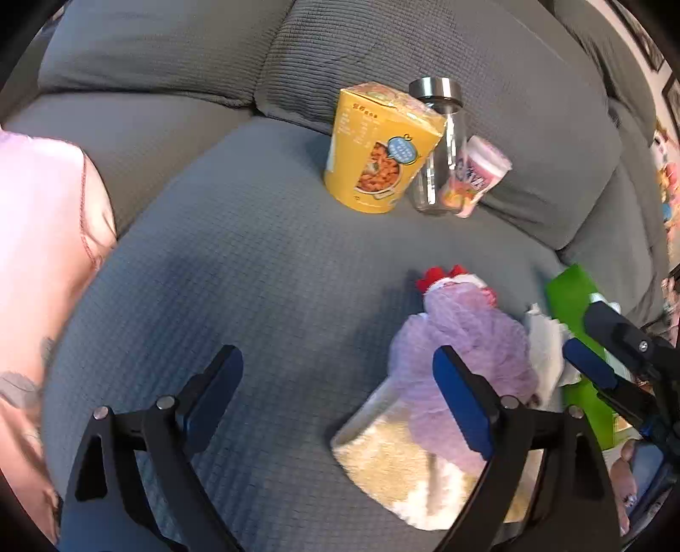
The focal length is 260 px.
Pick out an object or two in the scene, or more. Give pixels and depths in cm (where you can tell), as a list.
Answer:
- back cushion [425, 51]
- pink garment [38, 255]
- yellow paper cup [374, 153]: 20.1 cm
- clear glass jar [438, 149]
- pink plastic tub [480, 174]: 26.9 cm

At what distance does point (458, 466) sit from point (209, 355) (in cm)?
16.2

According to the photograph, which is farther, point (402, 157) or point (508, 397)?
point (402, 157)

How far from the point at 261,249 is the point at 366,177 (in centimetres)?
11.2

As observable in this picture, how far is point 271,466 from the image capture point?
0.111 m

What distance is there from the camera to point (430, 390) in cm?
12.6

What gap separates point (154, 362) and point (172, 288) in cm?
5.2

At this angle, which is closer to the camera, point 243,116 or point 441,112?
point 441,112

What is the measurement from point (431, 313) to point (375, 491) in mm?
115

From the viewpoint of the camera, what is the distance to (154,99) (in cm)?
23.2

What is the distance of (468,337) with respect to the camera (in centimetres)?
13.8

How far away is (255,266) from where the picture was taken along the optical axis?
0.181 m

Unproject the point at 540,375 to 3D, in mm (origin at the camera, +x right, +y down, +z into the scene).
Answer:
(195, 94, 185)

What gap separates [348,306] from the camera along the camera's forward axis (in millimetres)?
188

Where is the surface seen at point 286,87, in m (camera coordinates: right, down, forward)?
(-0.076, -0.270, 0.290)

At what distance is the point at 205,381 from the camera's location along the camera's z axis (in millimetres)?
77

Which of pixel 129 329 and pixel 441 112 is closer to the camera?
pixel 129 329

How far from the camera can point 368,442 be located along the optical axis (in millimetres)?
121
